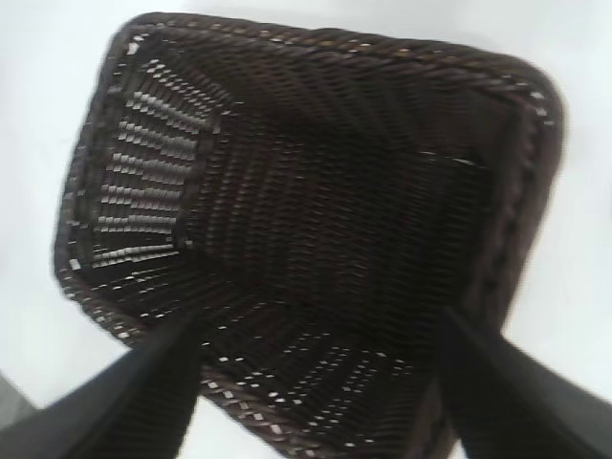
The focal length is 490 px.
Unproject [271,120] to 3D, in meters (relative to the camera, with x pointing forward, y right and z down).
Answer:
(0.392, -0.031, -0.078)

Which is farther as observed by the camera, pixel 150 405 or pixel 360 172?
pixel 360 172

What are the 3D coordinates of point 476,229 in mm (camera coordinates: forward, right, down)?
(304, 103, 7)

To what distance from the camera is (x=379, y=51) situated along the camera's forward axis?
233 millimetres

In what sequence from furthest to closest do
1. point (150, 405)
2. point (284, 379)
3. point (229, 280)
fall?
point (229, 280), point (284, 379), point (150, 405)

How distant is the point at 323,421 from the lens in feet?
0.758

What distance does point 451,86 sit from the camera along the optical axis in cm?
22.2

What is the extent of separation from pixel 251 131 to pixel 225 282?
0.124 metres

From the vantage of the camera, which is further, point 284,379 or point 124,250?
point 124,250

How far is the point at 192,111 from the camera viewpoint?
0.399 metres

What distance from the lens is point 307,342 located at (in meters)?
0.304

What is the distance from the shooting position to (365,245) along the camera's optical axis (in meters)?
0.336

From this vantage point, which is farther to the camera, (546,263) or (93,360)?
(93,360)

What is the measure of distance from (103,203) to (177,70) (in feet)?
0.371

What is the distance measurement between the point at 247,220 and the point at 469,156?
0.566ft

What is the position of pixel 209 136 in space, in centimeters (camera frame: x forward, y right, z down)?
(41.4, -8.4, -7.0)

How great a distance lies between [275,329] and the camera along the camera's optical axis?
31.5cm

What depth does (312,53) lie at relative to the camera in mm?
257

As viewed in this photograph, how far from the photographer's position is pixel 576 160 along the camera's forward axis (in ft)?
0.963

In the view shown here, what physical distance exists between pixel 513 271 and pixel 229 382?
0.148 metres

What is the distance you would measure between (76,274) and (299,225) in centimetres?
15.9

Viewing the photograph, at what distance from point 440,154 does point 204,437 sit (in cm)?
27.2

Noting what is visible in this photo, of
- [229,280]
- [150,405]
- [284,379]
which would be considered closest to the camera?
[150,405]
